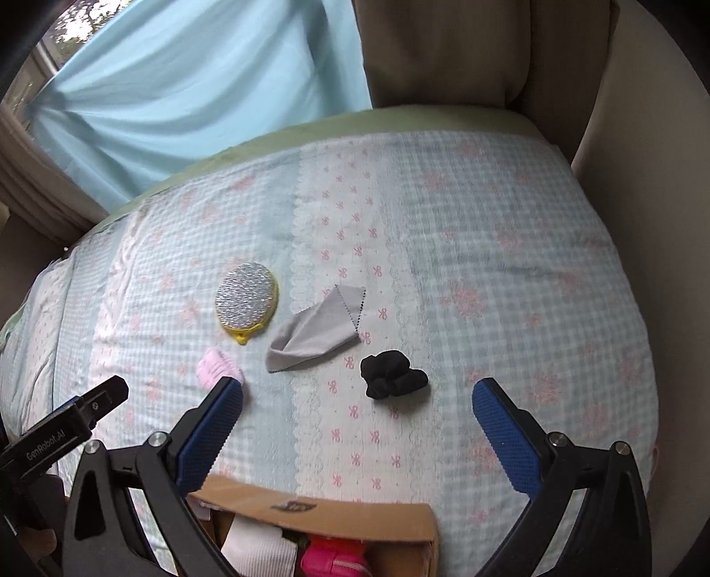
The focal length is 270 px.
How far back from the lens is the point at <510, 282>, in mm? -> The point at <510, 282> sits about 312 millimetres away.
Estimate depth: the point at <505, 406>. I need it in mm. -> Maybe 86 millimetres.
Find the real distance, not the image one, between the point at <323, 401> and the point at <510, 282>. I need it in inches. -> Roughly 11.0 inches.
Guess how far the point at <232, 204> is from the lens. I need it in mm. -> The point at <232, 204> sits about 459 millimetres away.
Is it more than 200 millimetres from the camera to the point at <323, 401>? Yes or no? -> yes
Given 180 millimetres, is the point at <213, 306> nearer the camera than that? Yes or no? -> no
